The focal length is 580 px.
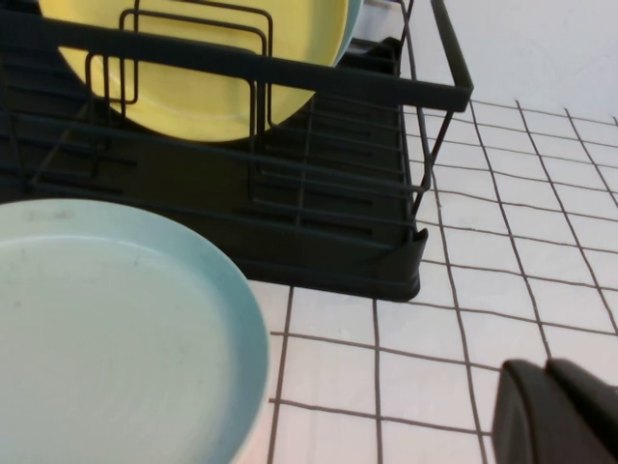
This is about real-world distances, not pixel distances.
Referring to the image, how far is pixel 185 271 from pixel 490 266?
0.208 metres

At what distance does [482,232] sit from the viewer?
0.429 metres

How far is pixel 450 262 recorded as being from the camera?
0.397 m

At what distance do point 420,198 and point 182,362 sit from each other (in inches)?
6.62

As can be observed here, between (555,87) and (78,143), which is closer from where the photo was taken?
(78,143)

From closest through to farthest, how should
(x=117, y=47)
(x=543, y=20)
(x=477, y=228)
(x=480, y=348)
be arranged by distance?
(x=117, y=47) < (x=480, y=348) < (x=477, y=228) < (x=543, y=20)

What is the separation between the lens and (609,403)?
93mm

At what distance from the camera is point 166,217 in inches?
13.96

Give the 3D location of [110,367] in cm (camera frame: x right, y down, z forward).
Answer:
(-9.1, 6.2, 28.2)

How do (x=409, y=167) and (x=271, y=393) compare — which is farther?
(x=409, y=167)

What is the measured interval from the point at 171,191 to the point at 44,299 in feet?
0.362

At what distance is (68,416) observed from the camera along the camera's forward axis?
0.261 meters

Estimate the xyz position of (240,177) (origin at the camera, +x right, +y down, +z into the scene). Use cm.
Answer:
(-4.2, -4.3, 40.5)

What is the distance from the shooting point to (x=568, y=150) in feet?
1.779

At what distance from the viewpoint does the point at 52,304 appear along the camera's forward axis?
0.990 feet

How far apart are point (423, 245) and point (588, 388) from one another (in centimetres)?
24.8

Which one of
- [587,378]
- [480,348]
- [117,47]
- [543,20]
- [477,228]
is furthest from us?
[543,20]

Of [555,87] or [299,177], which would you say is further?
[555,87]

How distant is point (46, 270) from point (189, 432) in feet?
0.401

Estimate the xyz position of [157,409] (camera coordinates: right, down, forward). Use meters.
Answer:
(-0.066, 0.078, 0.269)

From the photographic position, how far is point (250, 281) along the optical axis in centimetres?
34.9

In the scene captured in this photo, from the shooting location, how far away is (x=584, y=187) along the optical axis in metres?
0.498

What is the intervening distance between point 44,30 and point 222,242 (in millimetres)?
144
